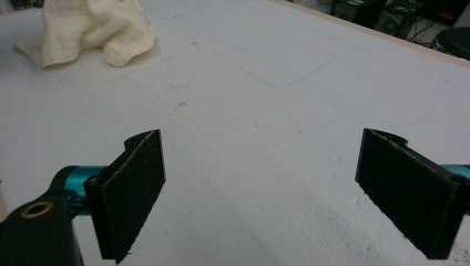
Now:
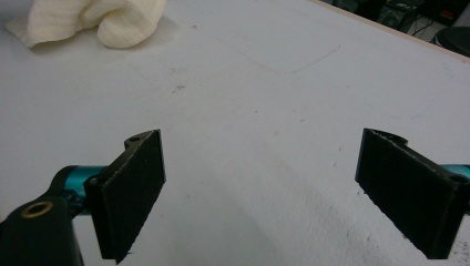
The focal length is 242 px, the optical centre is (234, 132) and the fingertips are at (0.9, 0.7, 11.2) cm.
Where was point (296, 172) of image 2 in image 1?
[295, 184]
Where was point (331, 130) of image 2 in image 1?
[330, 140]
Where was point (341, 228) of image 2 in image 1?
[341, 239]
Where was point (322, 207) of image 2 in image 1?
[321, 218]
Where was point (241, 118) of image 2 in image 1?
[240, 132]
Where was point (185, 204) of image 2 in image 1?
[188, 219]
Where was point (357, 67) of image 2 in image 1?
[354, 76]
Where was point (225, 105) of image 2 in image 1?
[225, 120]
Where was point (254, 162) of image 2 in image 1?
[254, 175]
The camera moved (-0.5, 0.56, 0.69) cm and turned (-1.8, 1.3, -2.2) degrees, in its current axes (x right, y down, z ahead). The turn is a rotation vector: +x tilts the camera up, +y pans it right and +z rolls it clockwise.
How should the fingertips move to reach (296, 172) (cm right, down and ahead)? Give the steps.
In image 1: (295, 184)
Lens distortion: small
Without the rotation = (295, 184) rotated by (1.8, -1.3, 2.2) degrees = (287, 178)
Disparity in x = 287 − 296 = -9 px, too small to triangulate
Depth by eye ≈ 18.7 cm
Right of the camera = (x − centre x) × depth ÷ focal length = (296 − 234) × 18.7 ÷ 242 = 4.8 cm
Down from the camera = (y − centre y) × depth ÷ focal length = (172 − 132) × 18.7 ÷ 242 = 3.1 cm
From the fingertips = (right, down, depth) − fingertips = (4.8, 3.1, 18.7) − (0.9, 0.7, 11.2) = (3.9, 2.4, 7.5) cm
Between the fingers? no
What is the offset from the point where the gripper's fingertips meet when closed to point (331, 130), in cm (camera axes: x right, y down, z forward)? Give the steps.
In image 1: (330, 140)
Lens distortion: small
Without the rotation = (330, 140) rotated by (1.8, -1.3, 2.2) degrees = (323, 136)
Disparity in x = 323 − 331 = -8 px, too small to triangulate
Depth by eye ≈ 22.2 cm
Right of the camera = (x − centre x) × depth ÷ focal length = (331 − 234) × 22.2 ÷ 242 = 8.9 cm
Down from the camera = (y − centre y) × depth ÷ focal length = (130 − 132) × 22.2 ÷ 242 = -0.2 cm
From the fingertips = (right, down, depth) − fingertips = (8.9, -0.2, 22.2) − (0.9, 0.7, 11.2) = (8.0, -0.9, 11.0) cm
Between the fingers? no
